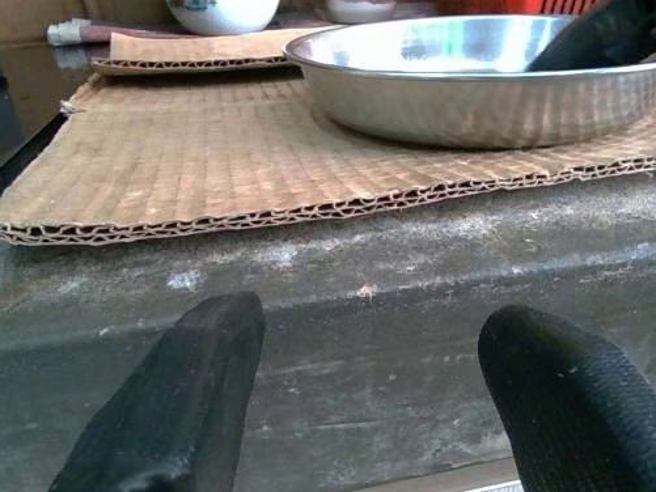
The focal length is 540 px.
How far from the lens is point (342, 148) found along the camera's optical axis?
0.196 m

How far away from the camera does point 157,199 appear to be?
0.505 feet

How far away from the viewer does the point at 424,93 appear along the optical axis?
17.3 centimetres

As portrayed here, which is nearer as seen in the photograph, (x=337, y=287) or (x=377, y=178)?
(x=337, y=287)

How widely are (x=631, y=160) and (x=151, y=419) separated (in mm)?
158

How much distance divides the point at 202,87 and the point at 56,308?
20.6cm

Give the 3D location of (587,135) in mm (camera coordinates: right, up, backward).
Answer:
(88, 37, -181)

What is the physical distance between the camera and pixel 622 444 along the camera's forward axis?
5.8cm

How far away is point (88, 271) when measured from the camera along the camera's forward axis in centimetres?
13.8

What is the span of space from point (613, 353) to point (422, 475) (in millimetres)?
114

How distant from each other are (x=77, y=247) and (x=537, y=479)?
0.420 ft

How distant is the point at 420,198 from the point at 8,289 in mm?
109

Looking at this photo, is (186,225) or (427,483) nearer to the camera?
(186,225)

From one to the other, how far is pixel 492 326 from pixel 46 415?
0.106m

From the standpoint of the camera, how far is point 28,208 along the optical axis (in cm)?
15.0

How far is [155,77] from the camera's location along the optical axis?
12.68 inches

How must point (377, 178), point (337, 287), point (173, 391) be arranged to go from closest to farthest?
point (173, 391), point (337, 287), point (377, 178)

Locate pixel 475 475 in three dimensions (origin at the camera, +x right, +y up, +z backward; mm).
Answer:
(49, -76, -172)

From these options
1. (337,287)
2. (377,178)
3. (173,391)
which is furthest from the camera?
(377,178)

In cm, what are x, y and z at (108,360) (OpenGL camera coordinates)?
(-5.1, -2.7, -12.3)

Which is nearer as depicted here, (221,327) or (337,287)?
(221,327)

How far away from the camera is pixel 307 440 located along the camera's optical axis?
5.83 inches

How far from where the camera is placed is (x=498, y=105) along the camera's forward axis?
0.550ft
